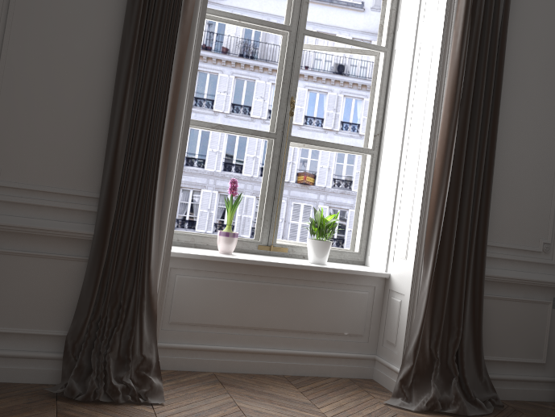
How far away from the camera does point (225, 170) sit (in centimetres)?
761

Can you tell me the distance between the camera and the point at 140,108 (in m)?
3.74

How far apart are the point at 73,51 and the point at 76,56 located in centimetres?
3

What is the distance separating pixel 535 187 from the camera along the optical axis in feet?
15.1

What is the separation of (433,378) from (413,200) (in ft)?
3.52

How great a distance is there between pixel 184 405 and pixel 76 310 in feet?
2.39

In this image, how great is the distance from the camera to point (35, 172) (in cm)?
370

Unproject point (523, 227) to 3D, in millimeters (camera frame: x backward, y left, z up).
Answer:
(-4586, -1602, -127)

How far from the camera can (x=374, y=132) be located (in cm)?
496

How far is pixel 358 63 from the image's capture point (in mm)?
7807

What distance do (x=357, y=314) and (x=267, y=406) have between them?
3.50ft

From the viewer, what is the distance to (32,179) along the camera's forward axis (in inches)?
146

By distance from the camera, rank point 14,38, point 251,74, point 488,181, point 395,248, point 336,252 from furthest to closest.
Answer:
1. point 251,74
2. point 336,252
3. point 395,248
4. point 488,181
5. point 14,38

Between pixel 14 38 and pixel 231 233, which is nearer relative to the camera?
pixel 14 38

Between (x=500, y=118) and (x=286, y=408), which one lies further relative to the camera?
(x=500, y=118)

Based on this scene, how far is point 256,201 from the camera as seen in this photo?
771 centimetres

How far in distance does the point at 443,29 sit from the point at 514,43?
1.74ft

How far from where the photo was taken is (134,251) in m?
3.75

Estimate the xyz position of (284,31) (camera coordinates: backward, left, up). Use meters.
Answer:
(-4.87, -0.05, 1.22)

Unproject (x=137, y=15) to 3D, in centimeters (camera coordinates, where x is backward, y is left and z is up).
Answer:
(-368, 73, 100)

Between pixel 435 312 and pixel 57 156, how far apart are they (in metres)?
2.32

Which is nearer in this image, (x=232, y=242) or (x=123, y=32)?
(x=123, y=32)

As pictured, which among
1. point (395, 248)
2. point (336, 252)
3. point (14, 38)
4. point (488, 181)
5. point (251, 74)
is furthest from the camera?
point (251, 74)
